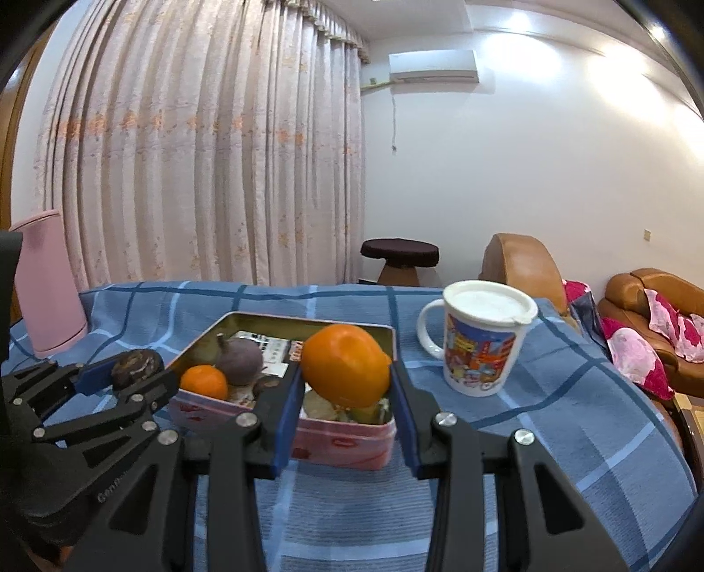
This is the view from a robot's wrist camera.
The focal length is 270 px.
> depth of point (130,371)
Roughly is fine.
About 5 in
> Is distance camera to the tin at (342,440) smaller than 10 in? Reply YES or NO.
YES
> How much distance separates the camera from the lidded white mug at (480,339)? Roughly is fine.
About 8 in
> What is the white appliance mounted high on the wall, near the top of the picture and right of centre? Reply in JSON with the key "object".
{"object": "air conditioner"}
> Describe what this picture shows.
A black gripper holds a round orange fruit above an open tin of produce on a table with a blue checked cloth, in a room with leather sofas.
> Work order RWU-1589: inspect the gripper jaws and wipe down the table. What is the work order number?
The work order number is RWU-1589.
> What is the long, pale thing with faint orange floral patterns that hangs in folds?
A curtain
